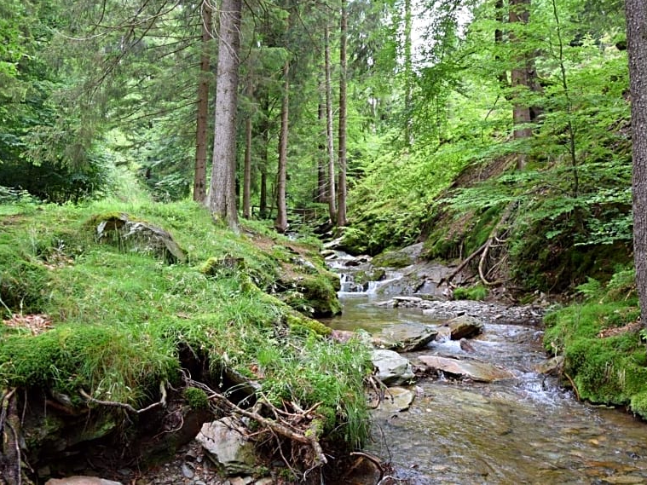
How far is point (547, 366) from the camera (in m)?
5.73
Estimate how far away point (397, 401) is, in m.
4.80
